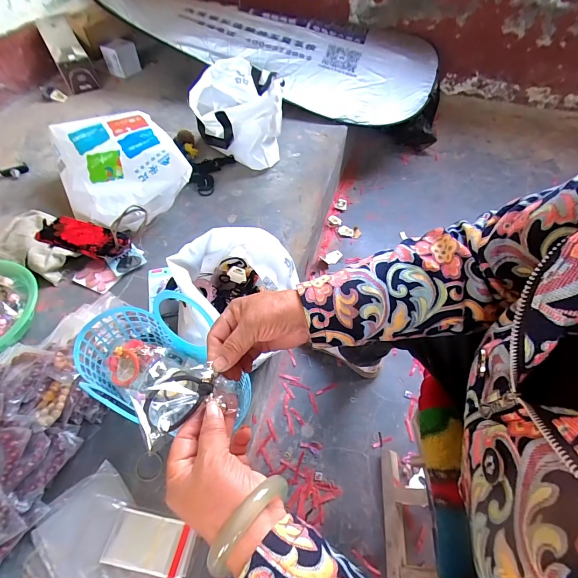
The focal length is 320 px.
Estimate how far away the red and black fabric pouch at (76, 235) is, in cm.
78.0
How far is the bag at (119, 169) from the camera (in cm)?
86.1
